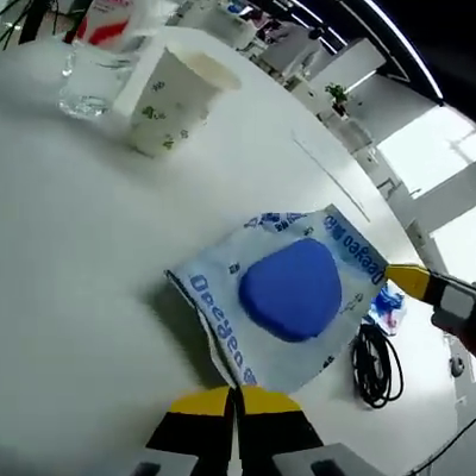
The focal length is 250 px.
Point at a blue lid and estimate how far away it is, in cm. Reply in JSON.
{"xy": [290, 290], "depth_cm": 18.4}
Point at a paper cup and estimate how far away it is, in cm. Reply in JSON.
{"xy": [187, 81], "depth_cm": 11.5}
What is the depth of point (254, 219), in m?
0.207
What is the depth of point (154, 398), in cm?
11.1
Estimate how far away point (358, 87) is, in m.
4.506
